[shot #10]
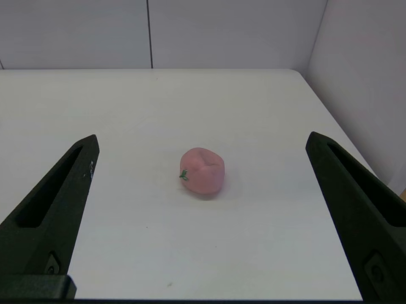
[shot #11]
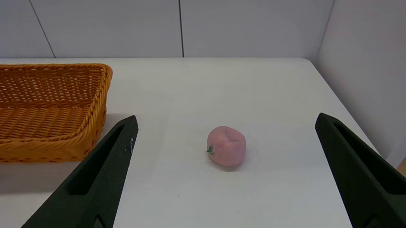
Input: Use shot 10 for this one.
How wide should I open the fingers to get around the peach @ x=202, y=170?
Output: 5.3 centimeters
